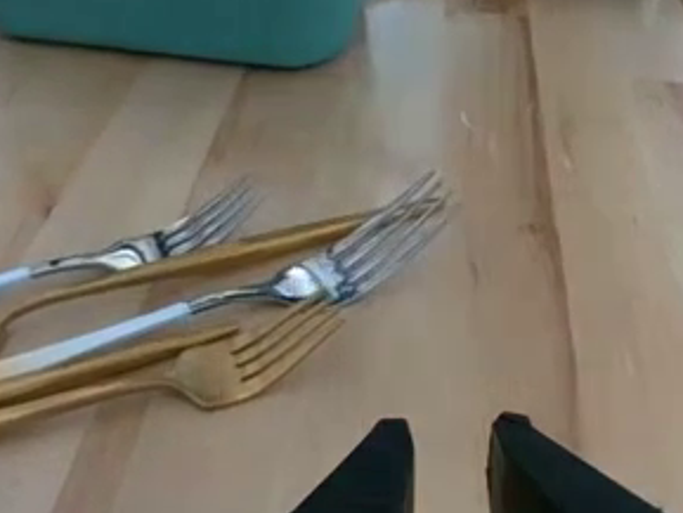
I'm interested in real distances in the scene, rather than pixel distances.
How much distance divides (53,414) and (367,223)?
0.122m

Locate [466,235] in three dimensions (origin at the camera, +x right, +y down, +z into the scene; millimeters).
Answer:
(46, -7, 281)

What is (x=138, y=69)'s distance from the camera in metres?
0.367

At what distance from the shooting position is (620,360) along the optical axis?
0.772 feet

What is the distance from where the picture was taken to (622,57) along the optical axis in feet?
1.285

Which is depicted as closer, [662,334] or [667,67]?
[662,334]

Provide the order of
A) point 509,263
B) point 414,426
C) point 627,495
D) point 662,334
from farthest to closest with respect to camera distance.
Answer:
1. point 509,263
2. point 662,334
3. point 414,426
4. point 627,495

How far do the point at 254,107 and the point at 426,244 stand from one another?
0.376 ft

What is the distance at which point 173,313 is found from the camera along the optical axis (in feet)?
0.779

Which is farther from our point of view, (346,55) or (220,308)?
(346,55)

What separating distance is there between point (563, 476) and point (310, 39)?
0.306m

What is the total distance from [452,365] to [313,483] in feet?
0.194

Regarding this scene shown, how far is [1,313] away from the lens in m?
0.241

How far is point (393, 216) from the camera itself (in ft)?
0.927

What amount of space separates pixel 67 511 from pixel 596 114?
274mm

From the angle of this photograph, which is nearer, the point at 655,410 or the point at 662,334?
the point at 655,410

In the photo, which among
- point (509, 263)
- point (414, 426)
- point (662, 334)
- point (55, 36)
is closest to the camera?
point (414, 426)

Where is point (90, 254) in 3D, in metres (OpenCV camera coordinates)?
(-0.083, 0.000, 0.260)

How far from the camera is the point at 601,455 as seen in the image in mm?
208

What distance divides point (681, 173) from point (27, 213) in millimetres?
257

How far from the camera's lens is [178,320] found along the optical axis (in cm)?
23.8

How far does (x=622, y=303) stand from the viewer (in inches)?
10.05

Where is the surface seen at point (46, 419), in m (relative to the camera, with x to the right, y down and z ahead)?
(-0.082, 0.046, 0.215)
